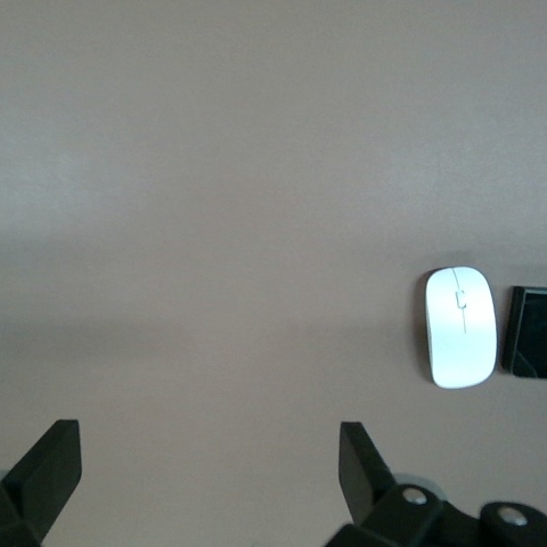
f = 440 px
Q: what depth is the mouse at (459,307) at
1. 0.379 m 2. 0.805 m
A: 1
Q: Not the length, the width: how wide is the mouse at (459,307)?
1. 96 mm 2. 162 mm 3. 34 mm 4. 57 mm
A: 4
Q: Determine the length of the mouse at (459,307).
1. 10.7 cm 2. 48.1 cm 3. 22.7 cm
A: 1
